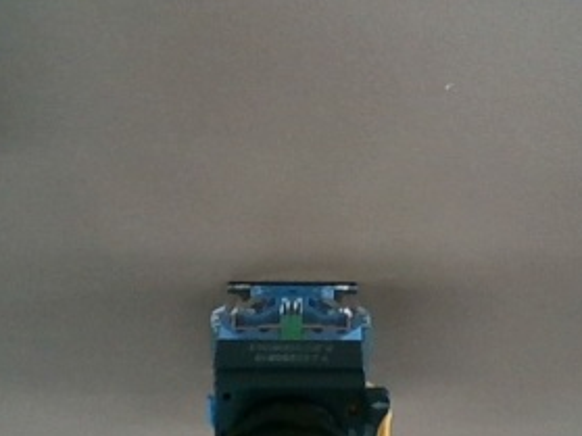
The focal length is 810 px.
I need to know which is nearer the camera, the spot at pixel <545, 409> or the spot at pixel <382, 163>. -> The spot at pixel <382, 163>
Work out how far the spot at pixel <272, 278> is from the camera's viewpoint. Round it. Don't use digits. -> Twenty centimetres
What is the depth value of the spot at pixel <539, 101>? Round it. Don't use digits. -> Eighteen centimetres
